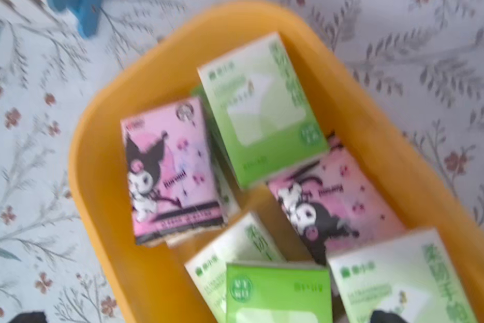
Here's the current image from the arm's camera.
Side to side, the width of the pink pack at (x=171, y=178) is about 5.0 centimetres.
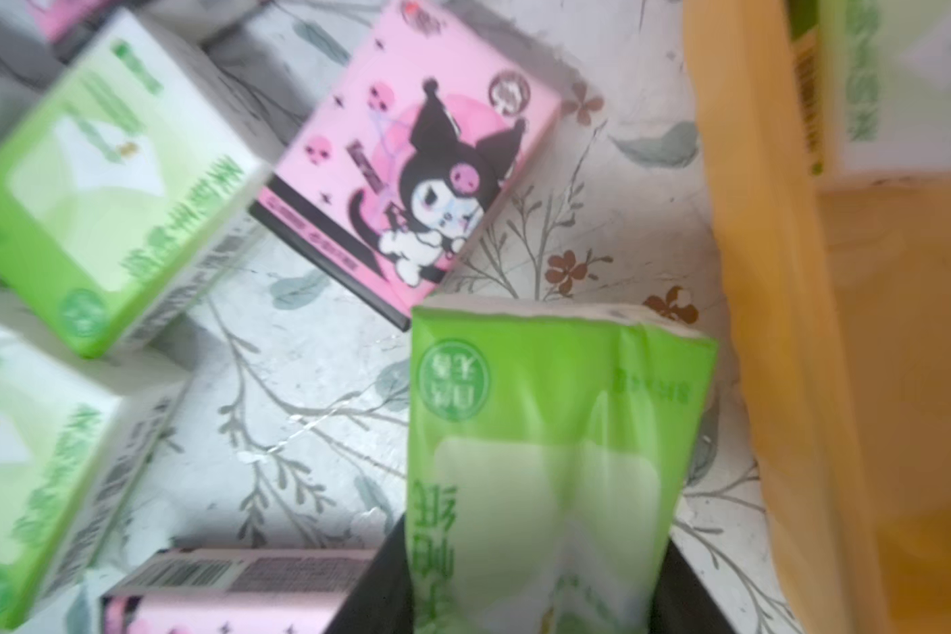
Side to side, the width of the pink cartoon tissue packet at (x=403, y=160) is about 5.2 centimetres.
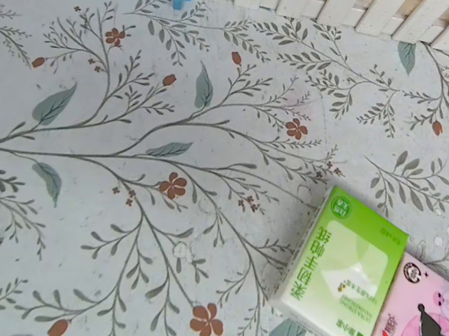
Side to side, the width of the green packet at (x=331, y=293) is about 5.4 centimetres.
